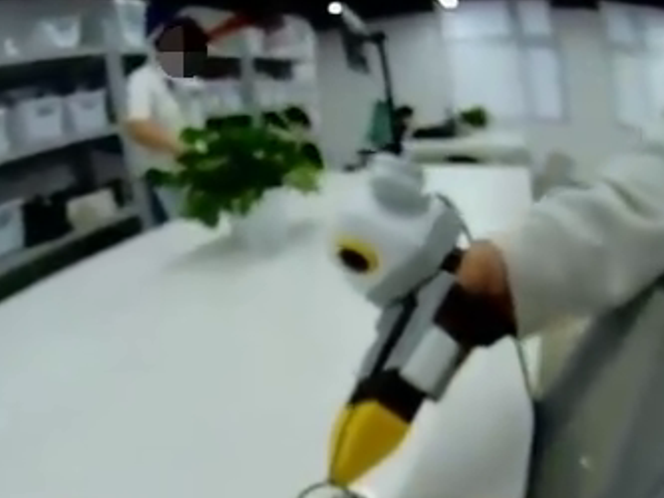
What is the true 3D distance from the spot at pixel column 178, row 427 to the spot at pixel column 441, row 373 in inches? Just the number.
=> 11.3
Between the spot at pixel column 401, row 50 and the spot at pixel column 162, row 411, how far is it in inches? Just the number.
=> 210.1
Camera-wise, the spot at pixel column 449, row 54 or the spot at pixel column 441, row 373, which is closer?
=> spot at pixel column 441, row 373
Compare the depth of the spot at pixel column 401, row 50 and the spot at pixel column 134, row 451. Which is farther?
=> spot at pixel column 401, row 50
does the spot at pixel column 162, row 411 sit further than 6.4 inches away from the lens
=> Yes.
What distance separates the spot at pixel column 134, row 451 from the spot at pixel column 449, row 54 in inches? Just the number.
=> 209.0
